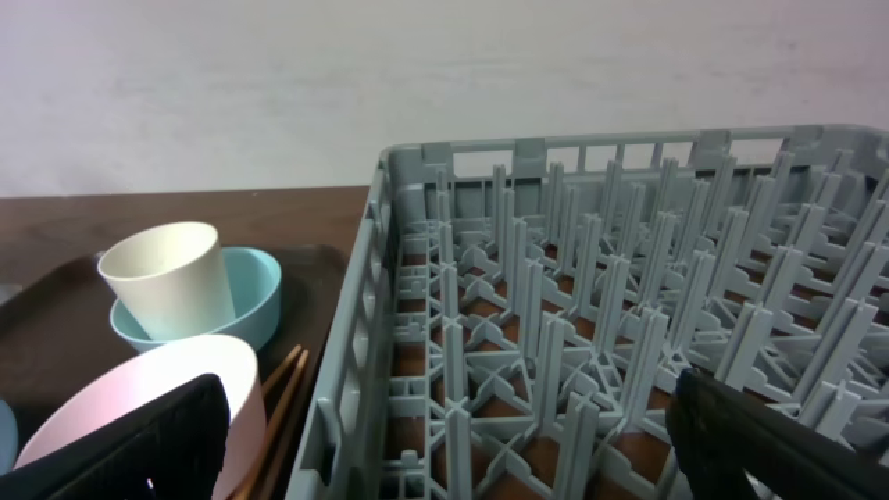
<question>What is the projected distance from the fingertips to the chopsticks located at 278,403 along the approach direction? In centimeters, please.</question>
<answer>Approx. 15.4 cm.</answer>
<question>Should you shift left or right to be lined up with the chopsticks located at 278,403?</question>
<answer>I'd say left.</answer>
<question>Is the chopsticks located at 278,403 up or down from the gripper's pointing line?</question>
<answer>It's down in the gripper's frame.</answer>
